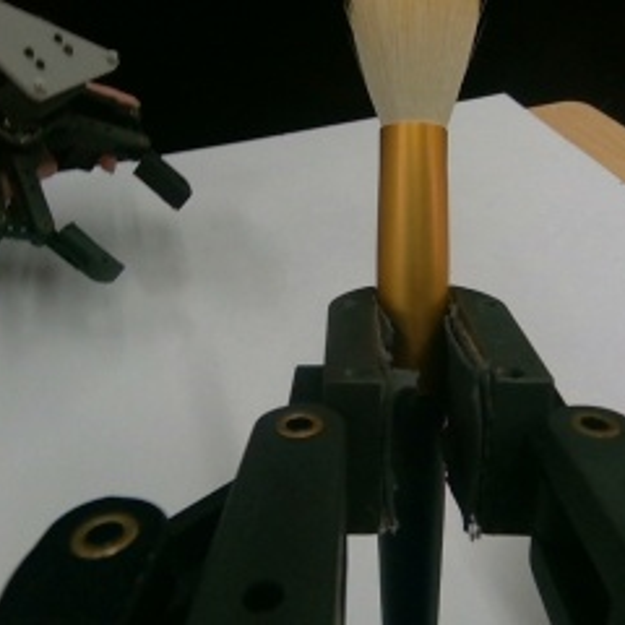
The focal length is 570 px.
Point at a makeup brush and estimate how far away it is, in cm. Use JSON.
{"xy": [412, 32], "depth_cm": 9.0}
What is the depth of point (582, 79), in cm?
135.5
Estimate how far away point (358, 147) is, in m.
0.528
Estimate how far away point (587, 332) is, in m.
0.347
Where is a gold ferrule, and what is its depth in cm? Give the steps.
Location: (412, 230)
Opposite edges: (378, 251), (446, 251)
Size in the image = 446 - 378 = 68 px
True size ~ 1.2 cm
Distance = focal length * true size / size in the image = 570 * 1.2 / 68 = 10.1 cm
